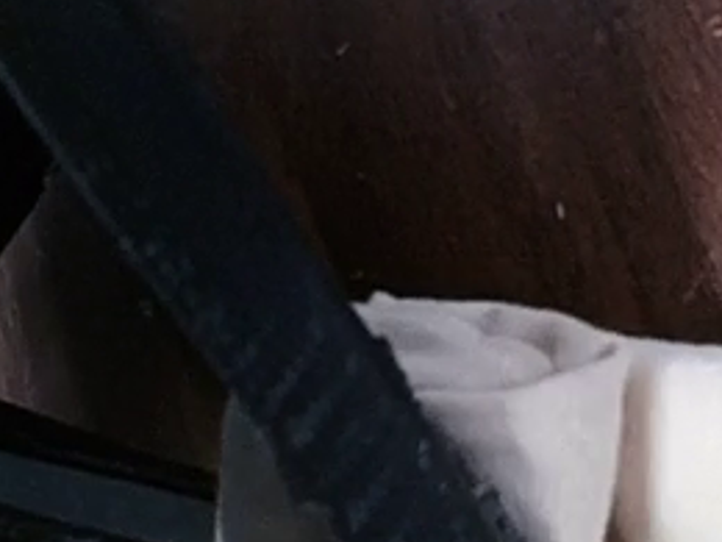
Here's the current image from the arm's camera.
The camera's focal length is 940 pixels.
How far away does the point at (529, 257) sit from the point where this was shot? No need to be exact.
About 10 centimetres.

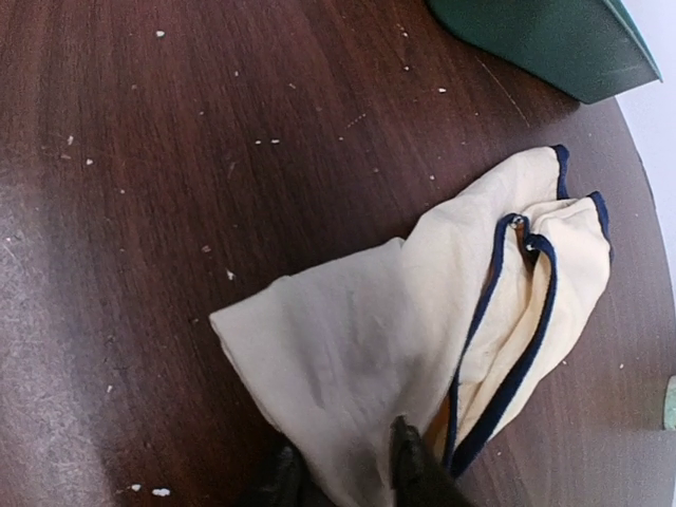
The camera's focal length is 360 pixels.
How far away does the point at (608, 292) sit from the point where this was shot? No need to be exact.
About 22 centimetres.

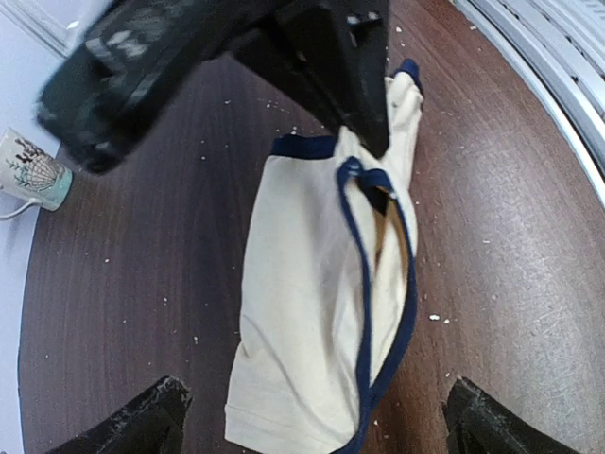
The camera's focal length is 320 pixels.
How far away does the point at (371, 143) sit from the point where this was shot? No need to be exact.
About 13 centimetres.

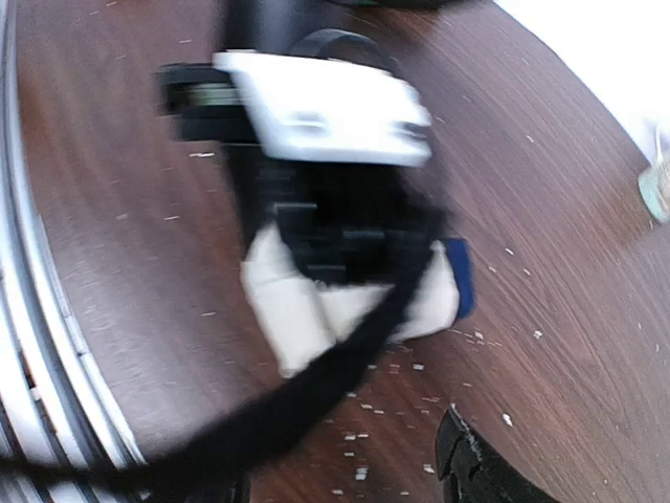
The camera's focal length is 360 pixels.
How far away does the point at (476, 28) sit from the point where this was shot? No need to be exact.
About 40 centimetres.

